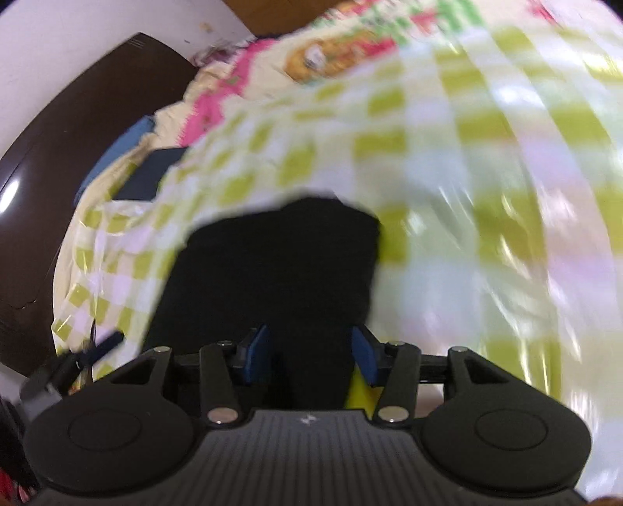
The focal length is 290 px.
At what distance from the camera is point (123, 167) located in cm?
70.1

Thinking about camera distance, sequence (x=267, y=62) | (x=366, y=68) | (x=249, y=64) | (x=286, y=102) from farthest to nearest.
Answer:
(x=249, y=64) → (x=267, y=62) → (x=286, y=102) → (x=366, y=68)

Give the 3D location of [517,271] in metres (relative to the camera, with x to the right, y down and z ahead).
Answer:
(0.138, 0.006, 0.155)

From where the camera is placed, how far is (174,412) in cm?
5.4

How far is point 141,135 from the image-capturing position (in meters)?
0.782

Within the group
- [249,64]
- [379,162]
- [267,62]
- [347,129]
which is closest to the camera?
[379,162]

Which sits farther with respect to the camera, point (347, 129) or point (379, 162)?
point (347, 129)

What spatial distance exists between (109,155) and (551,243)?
41.31 inches

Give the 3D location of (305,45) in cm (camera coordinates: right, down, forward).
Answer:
(-0.5, -56.8, 61.0)

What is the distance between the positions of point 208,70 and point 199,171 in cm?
85.7

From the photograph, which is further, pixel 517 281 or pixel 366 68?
pixel 366 68

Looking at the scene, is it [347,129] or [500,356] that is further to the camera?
[347,129]

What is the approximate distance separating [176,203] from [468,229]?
0.515 metres

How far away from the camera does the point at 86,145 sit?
80.1 cm

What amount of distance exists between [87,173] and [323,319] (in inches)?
43.07

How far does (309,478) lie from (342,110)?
0.434 metres

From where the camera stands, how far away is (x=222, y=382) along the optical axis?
70 mm

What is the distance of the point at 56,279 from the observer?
60.8cm

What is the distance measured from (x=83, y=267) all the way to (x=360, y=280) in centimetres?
73.6

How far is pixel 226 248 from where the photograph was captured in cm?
21.6

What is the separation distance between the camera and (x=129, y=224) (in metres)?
0.599

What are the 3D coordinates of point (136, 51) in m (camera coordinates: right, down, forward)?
(-0.830, -1.026, 0.953)

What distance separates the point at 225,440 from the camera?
48 millimetres
